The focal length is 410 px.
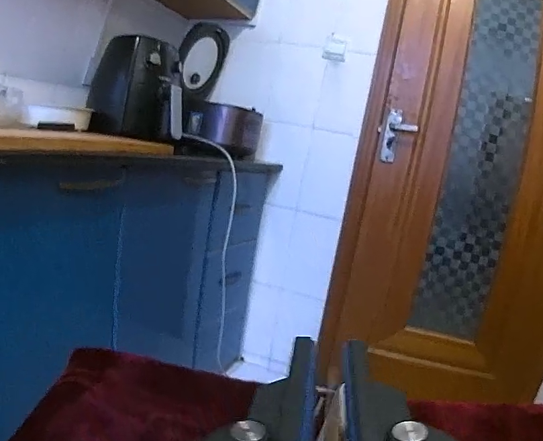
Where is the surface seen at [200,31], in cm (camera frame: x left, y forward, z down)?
(25.7, 129.4, -63.8)

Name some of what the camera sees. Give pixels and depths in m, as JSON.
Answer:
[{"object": "wooden door", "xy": [484, 159], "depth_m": 1.227}, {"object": "blue kitchen counter", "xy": [7, 159], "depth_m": 0.491}, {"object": "red cloth", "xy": [121, 407], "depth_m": 0.332}]

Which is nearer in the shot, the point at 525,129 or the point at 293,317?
the point at 525,129

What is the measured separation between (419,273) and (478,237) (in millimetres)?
235

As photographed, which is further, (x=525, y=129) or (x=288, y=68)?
(x=288, y=68)

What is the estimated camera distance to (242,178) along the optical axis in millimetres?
1276

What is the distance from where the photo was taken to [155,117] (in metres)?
1.055

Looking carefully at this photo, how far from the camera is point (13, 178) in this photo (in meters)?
0.518

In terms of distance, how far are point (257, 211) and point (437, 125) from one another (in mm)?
684

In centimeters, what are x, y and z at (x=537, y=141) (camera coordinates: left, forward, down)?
(-87.0, 115.2, -27.5)

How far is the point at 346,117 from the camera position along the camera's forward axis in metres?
1.389

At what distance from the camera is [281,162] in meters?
1.484

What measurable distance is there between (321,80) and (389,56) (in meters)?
0.256

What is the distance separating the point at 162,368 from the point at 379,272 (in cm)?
107.5

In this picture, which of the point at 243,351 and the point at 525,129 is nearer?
the point at 525,129

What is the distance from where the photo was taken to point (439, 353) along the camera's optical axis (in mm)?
1326

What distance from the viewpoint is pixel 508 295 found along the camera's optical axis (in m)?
1.230

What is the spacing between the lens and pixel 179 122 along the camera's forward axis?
3.443ft
